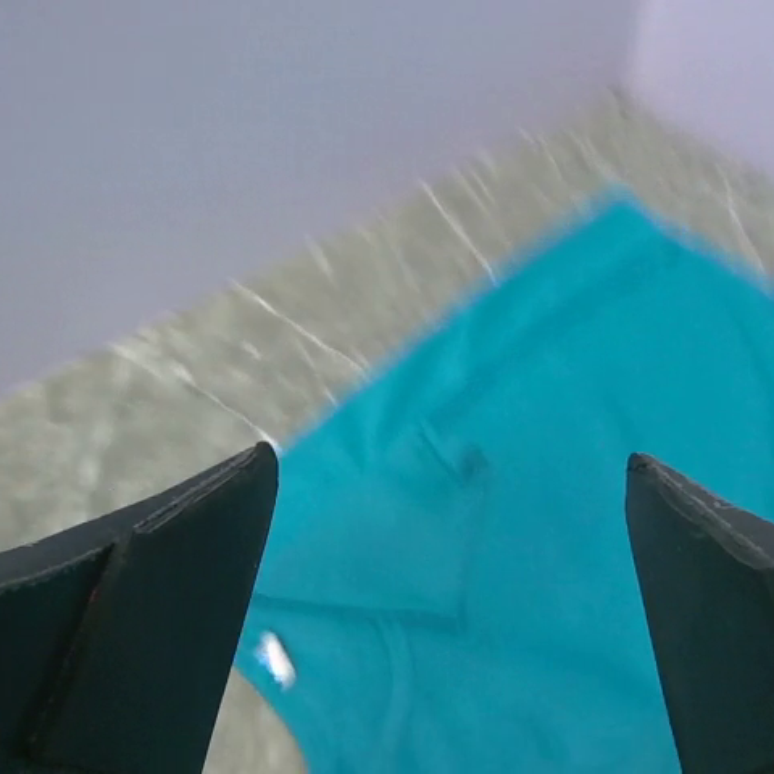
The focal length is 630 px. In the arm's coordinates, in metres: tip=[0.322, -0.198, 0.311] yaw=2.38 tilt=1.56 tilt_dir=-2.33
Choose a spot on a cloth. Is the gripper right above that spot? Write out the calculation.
Cloth: at (449, 597)
Where the gripper would land: (454, 729)
Offset right in the picture ~ -0.007 m
Offset up in the picture ~ 0.081 m
Picture right, in the arm's axes = (cos(yaw), sin(yaw)) = (cos(2.38), sin(2.38)) = (-0.724, 0.690)
Picture up, in the arm's axes = (-sin(yaw), cos(yaw)) = (-0.690, -0.724)
Move = offset right * picture right + offset up * picture up = -0.007 * (-0.724, 0.690) + 0.081 * (-0.690, -0.724) = (-0.051, -0.063) m
New position = tip + move = (0.322, -0.198) + (-0.051, -0.063) = (0.271, -0.261) m
Distance to move = sqrt((-0.051)**2 + (-0.063)**2) = 0.081 m
Lined up (within 0.02 m)? 0.081 >= 0.02, so no
